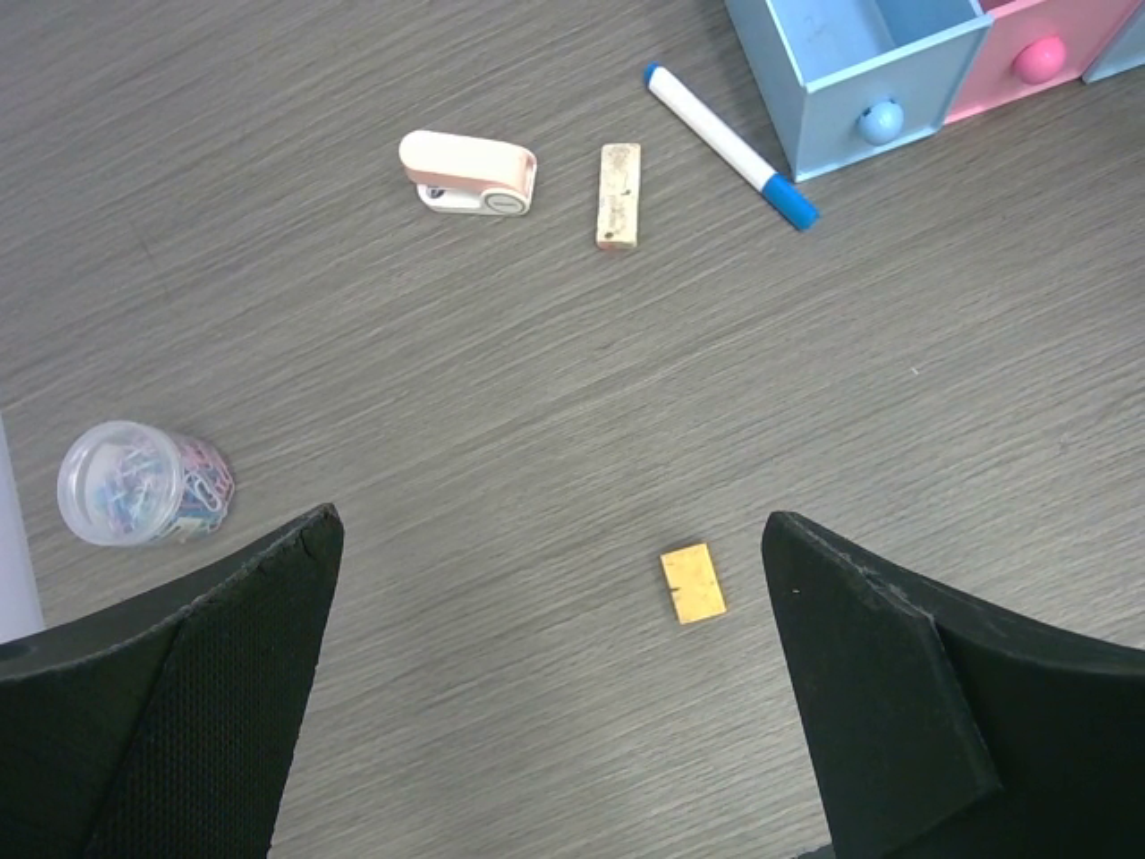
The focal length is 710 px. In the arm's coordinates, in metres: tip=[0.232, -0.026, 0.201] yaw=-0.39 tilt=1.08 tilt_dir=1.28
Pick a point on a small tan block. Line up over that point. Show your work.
Small tan block: pixel (689, 571)
Where the gripper would land: (633, 548)
Offset right in the picture ≈ 0.026 m
Offset up in the picture ≈ -0.011 m
Picture right, in the arm's axes = (cos(yaw), sin(yaw)) = (cos(-0.39), sin(-0.39)) = (0.925, -0.380)
Picture up, in the arm's axes = (-sin(yaw), cos(yaw)) = (0.380, 0.925)
Move = offset right × picture right + offset up × picture up = 0.026 × (0.925, -0.380) + (-0.011) × (0.380, 0.925) = (0.020, -0.020) m
Target = tip + move = (0.232, -0.026) + (0.020, -0.020) = (0.252, -0.046) m
Length of the move = √(0.020² + (-0.020)²) = 0.028 m
Lined up already (within 0.02 m)? 0.028 ≥ 0.02, so no
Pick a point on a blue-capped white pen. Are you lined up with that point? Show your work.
Blue-capped white pen: pixel (662, 81)
Where the gripper would land: (633, 548)
Offset right in the picture ≈ 0.020 m
Offset up in the picture ≈ 0.240 m
Picture right, in the arm's axes = (cos(yaw), sin(yaw)) = (cos(-0.39), sin(-0.39)) = (0.925, -0.380)
Picture up, in the arm's axes = (-sin(yaw), cos(yaw)) = (0.380, 0.925)
Move = offset right × picture right + offset up × picture up = 0.020 × (0.925, -0.380) + 0.240 × (0.380, 0.925) = (0.110, 0.214) m
Target = tip + move = (0.232, -0.026) + (0.110, 0.214) = (0.342, 0.188) m
Length of the move = √(0.110² + 0.214²) = 0.241 m
Lined up (within 0.02 m)? 0.241 ≥ 0.02, so no
